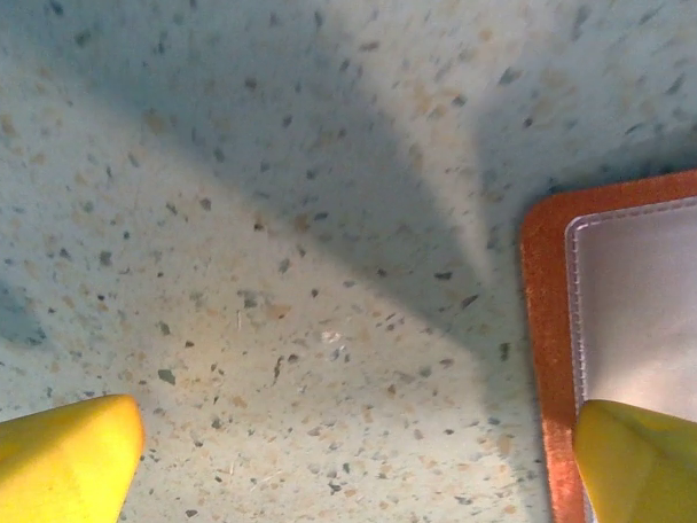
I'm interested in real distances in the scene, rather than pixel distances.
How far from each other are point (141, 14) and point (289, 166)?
3.5 cm

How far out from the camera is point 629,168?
0.080 m

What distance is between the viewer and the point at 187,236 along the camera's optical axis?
0.087 m

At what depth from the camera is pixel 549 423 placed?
0.322 ft

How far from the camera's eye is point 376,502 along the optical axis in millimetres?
109

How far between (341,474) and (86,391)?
0.062m

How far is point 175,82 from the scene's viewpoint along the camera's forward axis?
0.254 feet

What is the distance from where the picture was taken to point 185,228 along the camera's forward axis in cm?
8.7

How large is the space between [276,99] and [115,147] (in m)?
0.032

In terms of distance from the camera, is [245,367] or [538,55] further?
[245,367]

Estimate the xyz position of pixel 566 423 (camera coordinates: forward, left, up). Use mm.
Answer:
(98, -48, -36)

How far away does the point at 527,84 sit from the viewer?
76 mm

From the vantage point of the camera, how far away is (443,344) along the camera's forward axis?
3.69 inches

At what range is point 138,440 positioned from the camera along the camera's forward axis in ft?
0.306

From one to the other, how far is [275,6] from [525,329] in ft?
0.252

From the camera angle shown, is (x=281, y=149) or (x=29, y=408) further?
(x=29, y=408)

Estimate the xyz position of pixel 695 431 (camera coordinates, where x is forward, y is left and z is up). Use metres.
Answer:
(0.074, -0.058, -0.029)

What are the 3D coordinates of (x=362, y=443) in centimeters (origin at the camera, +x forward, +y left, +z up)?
(10.3, -0.3, -4.2)

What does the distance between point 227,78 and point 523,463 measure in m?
0.104

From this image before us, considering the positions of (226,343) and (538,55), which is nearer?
(538,55)

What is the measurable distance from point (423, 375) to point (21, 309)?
0.285ft
